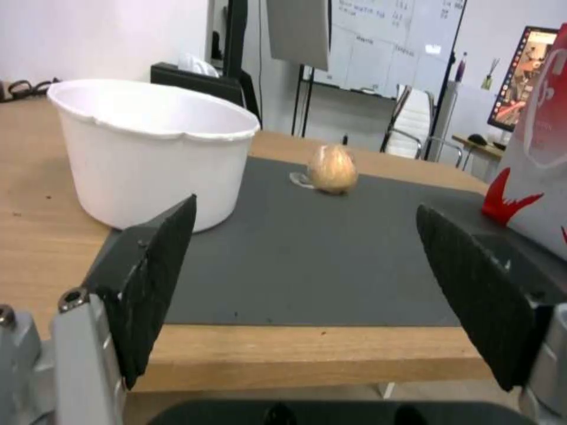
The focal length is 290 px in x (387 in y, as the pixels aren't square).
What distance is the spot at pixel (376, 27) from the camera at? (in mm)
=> 2718 millimeters from the camera.
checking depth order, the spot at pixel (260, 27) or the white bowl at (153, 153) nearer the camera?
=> The white bowl at (153, 153) is closer to the camera.
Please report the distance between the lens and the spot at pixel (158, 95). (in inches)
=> Somewhere near 16.7 inches.
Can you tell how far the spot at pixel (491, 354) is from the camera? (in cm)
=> Roughly 8.5 centimeters from the viewpoint.
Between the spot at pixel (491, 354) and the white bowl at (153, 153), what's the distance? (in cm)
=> 26.0 centimeters
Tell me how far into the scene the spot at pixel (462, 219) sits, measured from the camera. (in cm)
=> 55.2 centimeters, roughly.
